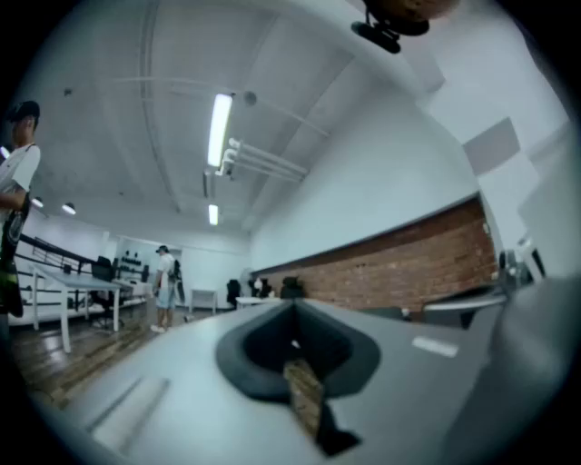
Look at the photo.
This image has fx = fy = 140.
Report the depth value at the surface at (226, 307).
382.8 cm or so.
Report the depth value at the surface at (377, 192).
106.4 cm or so.
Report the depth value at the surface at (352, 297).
125.1 cm or so.
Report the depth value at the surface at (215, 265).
406.4 cm or so.
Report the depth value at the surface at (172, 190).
289.7 cm or so.
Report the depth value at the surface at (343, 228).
135.9 cm or so.
